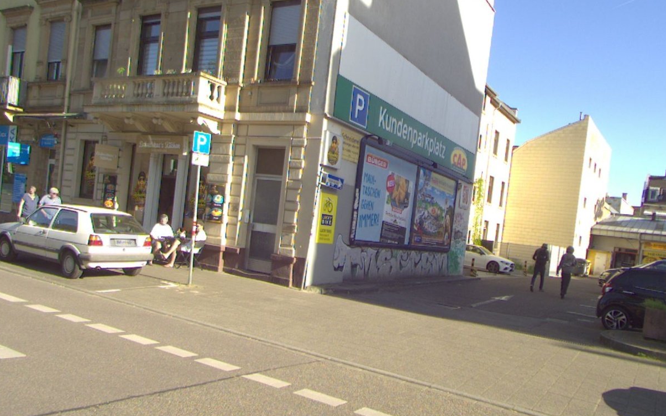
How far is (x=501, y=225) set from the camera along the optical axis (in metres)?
45.5

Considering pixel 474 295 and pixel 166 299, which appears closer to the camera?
pixel 166 299

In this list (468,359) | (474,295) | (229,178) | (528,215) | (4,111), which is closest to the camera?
(468,359)

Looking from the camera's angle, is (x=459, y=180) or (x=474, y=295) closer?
(x=474, y=295)

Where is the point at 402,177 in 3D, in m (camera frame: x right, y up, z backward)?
(2.17, 0.90, -17.10)

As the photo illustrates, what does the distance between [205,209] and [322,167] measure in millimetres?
4007

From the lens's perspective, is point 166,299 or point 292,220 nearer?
point 166,299

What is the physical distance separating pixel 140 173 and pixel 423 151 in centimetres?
918

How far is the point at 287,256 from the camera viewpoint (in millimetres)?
13511

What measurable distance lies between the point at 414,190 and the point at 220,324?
34.9ft

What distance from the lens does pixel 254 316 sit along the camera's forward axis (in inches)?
376

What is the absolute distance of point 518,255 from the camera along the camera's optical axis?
3687 centimetres

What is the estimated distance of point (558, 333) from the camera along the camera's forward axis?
10894 millimetres

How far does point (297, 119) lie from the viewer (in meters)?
13.6

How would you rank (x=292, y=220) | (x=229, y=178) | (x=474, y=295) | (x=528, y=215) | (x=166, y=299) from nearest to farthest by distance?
(x=166, y=299) < (x=292, y=220) < (x=229, y=178) < (x=474, y=295) < (x=528, y=215)

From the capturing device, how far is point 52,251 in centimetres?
1143

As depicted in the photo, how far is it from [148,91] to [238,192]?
146 inches

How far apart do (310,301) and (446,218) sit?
1044 cm

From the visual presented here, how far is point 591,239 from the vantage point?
1950 inches

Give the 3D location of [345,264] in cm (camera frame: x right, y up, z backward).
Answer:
(35, -150, -1472)

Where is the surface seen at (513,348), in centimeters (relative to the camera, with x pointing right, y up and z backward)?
(305, -228, -897)

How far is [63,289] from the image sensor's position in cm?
1023

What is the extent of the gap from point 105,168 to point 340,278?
8026mm
